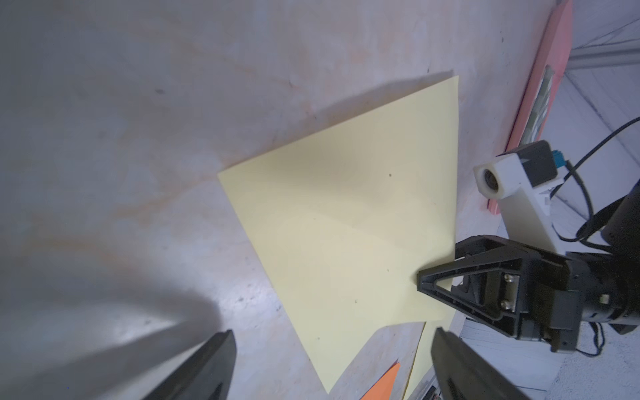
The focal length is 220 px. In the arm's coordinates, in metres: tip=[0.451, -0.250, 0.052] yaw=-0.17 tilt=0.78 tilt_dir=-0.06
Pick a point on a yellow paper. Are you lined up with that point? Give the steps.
Yellow paper: at (343, 203)
Where the gripper would land, going straight down: (282, 294)
Error right in the image ≈ 0.043 m
Error up in the image ≈ 0.038 m
Image right, in the arm's axes = (cos(yaw), sin(yaw)) = (cos(-0.17), sin(-0.17)) = (0.986, -0.169)
Image up, in the arm's axes = (-sin(yaw), cos(yaw)) = (0.169, 0.986)
Move = error right × image right + error up × image up = 0.043 × (0.986, -0.169) + 0.038 × (0.169, 0.986) = (0.049, 0.030) m
Target = tip + move = (0.451, -0.250) + (0.049, 0.030) = (0.500, -0.220) m
Distance to move = √(0.049² + 0.030²) = 0.057 m
Lined up (within 0.02 m)? 0.057 ≥ 0.02, so no
